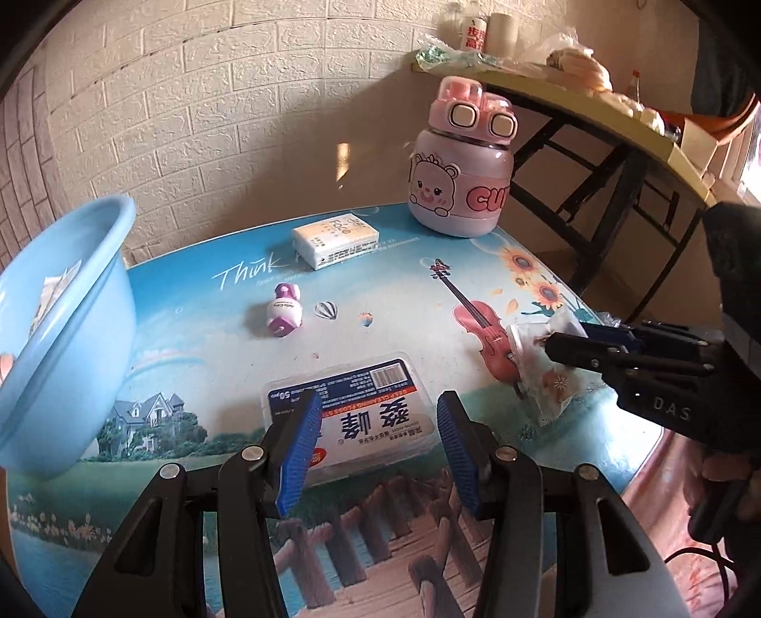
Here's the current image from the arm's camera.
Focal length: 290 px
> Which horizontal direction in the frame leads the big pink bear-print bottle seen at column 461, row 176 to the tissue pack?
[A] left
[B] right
A
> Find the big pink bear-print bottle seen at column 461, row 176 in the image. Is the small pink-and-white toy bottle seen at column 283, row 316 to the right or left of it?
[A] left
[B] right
A
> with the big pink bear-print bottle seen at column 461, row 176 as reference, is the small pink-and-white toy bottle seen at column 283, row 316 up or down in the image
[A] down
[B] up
A
